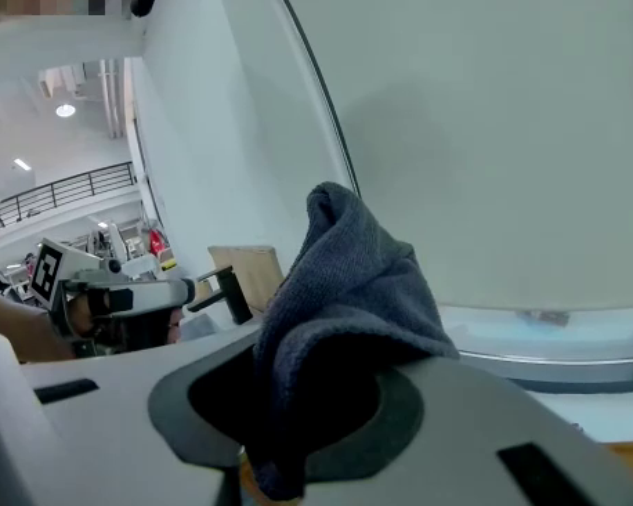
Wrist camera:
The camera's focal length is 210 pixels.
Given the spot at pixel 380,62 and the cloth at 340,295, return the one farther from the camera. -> The spot at pixel 380,62 sits farther back.
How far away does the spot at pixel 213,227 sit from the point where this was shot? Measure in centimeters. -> 78.8 centimeters or so.
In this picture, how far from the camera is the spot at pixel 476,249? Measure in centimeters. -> 38.3 centimeters or so.
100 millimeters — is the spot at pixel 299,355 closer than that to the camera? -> Yes.
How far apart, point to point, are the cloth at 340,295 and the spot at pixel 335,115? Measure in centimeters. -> That's roughly 53.8 centimeters.
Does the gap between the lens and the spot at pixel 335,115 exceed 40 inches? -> No.
